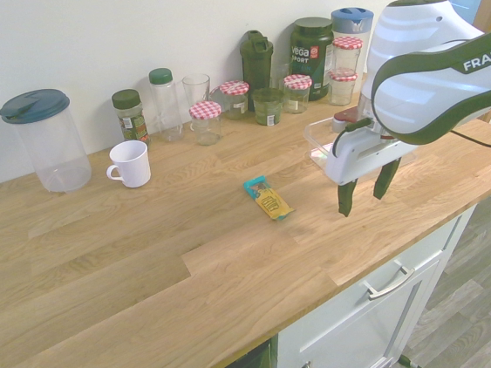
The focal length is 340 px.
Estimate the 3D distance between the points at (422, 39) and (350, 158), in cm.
17.6
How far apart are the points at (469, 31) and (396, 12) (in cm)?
8.4
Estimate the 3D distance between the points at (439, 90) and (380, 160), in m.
0.23
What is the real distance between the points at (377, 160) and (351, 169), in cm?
5.9
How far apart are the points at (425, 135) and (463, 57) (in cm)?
8.4
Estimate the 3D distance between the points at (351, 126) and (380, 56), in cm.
10.0
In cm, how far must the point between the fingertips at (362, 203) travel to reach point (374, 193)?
4.0
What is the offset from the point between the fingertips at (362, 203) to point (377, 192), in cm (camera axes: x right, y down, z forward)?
3.3, -1.9, 1.3
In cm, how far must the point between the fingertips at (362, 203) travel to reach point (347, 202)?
6.3
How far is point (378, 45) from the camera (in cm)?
45.2
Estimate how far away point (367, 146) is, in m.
0.51
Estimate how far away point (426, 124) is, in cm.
34.8
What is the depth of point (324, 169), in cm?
53.3
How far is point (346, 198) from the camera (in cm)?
57.8
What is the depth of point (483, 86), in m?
0.30
